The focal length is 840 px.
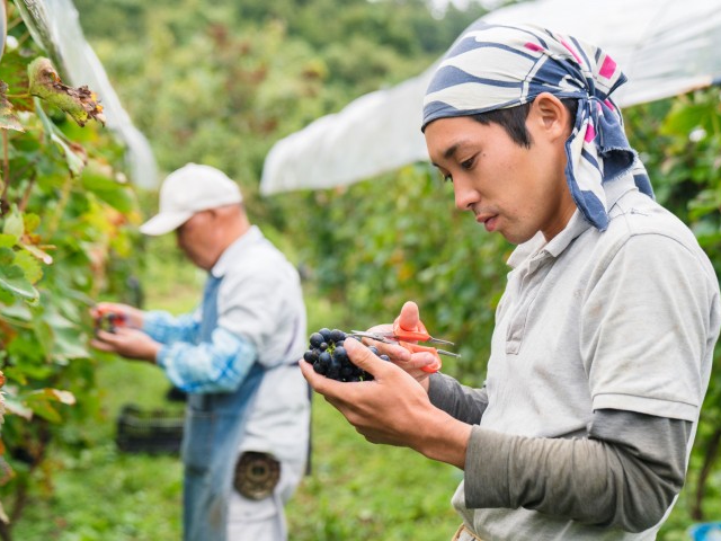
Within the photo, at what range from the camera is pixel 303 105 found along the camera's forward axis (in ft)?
68.7

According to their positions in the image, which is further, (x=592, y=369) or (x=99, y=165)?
(x=99, y=165)

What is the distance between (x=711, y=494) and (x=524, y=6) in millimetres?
2916

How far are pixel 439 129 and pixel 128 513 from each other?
13.4ft

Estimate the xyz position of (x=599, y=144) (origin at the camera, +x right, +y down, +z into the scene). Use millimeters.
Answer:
(374, -196, 1314)

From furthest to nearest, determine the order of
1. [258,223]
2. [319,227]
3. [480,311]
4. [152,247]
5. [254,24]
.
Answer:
[254,24] > [258,223] > [152,247] > [319,227] > [480,311]

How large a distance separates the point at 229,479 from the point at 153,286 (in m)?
12.4

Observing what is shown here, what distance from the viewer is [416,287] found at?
22.9 ft

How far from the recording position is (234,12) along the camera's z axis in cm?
3231

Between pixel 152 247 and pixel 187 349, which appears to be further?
pixel 152 247

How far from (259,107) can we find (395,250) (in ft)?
49.9

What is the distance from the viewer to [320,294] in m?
11.7

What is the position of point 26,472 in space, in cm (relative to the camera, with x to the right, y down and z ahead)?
(-147, 89, 367)

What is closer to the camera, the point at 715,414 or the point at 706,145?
the point at 706,145

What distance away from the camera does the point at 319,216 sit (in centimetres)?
1185

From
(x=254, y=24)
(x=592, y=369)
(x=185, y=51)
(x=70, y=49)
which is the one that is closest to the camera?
(x=592, y=369)

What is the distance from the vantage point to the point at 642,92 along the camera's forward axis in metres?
2.77

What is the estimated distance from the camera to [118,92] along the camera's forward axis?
19854 millimetres

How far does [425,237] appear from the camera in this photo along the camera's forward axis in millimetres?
6727

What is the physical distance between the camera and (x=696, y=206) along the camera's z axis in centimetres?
309

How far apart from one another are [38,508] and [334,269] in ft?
22.7

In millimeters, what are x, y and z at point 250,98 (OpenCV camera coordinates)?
(-2940, -4598, 22365)

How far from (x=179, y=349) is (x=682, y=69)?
192cm
